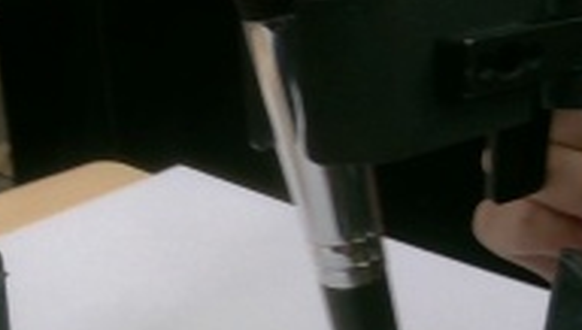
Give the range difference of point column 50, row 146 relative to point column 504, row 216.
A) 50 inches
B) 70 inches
A)
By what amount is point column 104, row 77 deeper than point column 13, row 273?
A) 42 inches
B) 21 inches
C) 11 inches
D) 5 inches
A)
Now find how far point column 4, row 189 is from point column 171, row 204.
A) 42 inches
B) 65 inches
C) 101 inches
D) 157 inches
B)
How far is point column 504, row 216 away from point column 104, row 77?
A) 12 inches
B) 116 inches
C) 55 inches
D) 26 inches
C)
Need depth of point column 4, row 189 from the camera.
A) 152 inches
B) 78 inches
B)
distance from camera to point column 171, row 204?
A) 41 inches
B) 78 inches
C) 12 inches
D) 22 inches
D)
